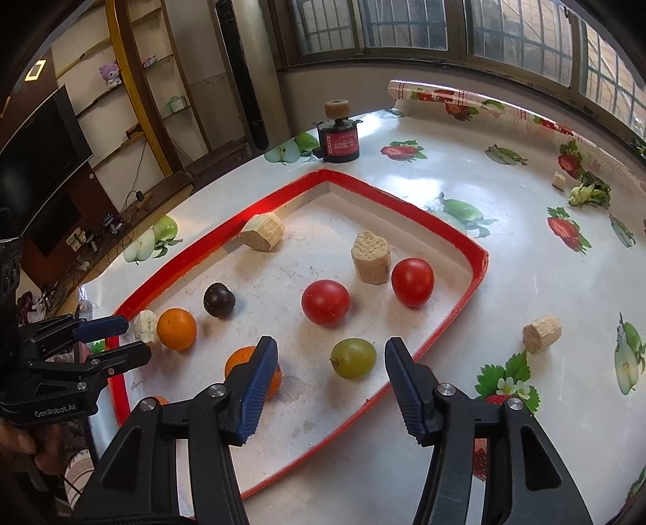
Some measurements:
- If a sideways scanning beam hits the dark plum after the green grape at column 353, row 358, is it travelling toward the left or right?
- Left
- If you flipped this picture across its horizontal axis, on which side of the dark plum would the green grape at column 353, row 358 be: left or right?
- Right
